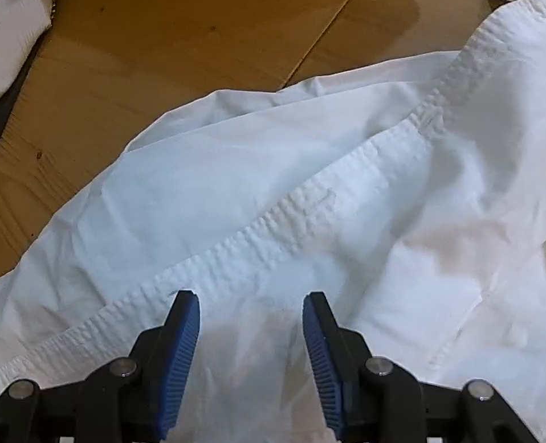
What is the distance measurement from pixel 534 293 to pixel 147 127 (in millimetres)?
281

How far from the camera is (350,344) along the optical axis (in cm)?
9.4

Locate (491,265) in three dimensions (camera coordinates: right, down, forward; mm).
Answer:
(123, 25, 169)

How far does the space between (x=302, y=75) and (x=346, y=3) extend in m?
0.084

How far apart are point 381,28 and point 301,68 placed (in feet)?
0.241

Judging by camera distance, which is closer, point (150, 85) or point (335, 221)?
point (335, 221)

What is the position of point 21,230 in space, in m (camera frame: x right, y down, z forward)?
(-0.222, 0.010, 0.254)

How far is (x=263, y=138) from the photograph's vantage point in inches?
8.39

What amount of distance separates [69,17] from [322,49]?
311mm

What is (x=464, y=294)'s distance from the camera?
0.556 ft

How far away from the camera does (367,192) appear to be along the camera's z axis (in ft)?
0.626

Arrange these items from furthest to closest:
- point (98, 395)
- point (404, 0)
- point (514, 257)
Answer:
point (404, 0) > point (514, 257) > point (98, 395)

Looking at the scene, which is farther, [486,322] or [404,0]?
[404,0]

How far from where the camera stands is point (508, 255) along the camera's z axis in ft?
0.550

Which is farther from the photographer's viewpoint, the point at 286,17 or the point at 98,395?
the point at 286,17

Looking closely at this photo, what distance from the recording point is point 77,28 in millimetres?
303

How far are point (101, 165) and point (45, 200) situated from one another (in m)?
0.066

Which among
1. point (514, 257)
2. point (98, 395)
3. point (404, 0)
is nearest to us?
point (98, 395)

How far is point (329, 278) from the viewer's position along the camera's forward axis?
0.608 ft

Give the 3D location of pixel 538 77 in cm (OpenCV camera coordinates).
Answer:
(15.9, -8.2, 15.0)

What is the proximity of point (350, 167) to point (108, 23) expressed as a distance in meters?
0.293

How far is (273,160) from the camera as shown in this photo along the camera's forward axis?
0.685 feet

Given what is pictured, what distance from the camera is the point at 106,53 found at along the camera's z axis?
279 mm
